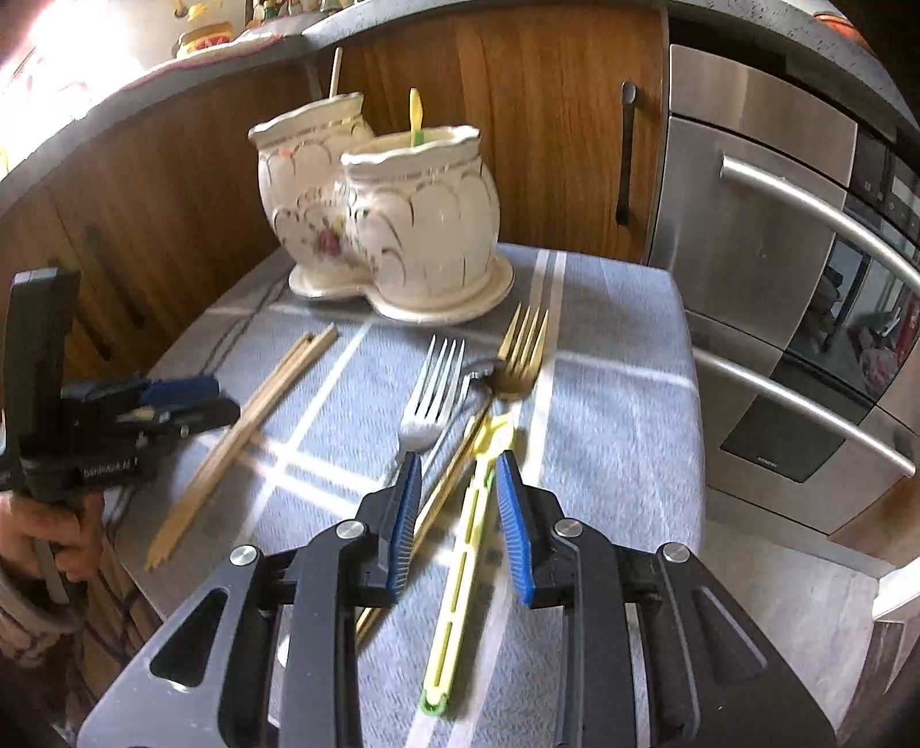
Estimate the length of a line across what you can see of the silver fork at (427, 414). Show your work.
Real size ≈ 2.6 cm
Edge pixels: (405, 406), (449, 422)
Size in pixels = √((449 - 405)² + (422 - 406)²) = 47 px
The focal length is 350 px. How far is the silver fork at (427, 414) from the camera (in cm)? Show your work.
Distance from the camera = focal length × real size / size in pixels = 350 × 2.6 / 47 = 19.4 cm
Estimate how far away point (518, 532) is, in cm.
8.2
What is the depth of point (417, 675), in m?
0.099
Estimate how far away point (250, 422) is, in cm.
19.1
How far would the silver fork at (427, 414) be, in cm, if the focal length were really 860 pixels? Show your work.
Distance from the camera = focal length × real size / size in pixels = 860 × 2.6 / 47 = 47.6 cm
